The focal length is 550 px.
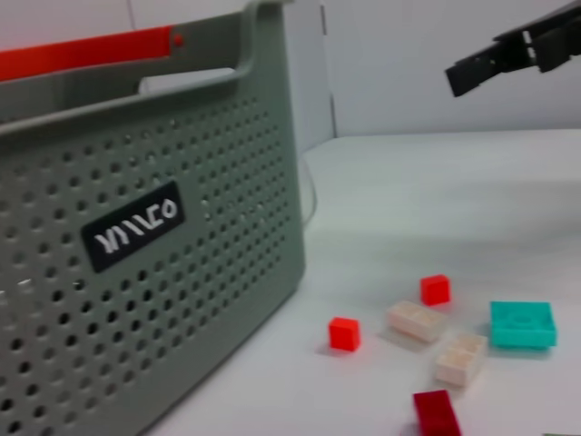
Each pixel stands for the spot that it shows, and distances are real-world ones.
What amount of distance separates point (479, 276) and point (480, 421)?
0.148m

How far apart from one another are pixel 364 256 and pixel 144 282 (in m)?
0.225

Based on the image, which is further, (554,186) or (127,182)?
(554,186)

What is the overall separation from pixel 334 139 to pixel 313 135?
51mm

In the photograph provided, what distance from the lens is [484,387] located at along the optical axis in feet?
0.892

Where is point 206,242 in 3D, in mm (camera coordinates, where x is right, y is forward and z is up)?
(-41, 291, -11)

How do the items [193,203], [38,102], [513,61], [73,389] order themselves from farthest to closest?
[38,102] → [513,61] → [193,203] → [73,389]

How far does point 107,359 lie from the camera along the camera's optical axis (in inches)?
9.49

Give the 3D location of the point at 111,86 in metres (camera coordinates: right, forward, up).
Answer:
(-0.150, 0.479, 0.116)

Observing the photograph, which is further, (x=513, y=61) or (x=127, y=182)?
(x=513, y=61)

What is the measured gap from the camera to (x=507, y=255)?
40.6 centimetres

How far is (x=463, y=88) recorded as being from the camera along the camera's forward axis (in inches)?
14.38

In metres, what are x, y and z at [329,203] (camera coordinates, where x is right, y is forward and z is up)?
(0.047, 0.589, 0.020)

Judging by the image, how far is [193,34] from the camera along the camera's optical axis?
16.72 inches

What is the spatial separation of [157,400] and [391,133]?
2.295 feet

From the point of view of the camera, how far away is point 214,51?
0.417m

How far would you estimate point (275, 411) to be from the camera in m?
0.277

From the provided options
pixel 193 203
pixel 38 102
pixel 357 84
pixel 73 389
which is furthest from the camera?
pixel 357 84

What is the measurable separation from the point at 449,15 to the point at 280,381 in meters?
0.665

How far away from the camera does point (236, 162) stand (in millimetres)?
312

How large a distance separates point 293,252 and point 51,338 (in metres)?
0.188

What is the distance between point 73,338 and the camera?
0.745 ft

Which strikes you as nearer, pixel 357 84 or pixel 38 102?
pixel 38 102
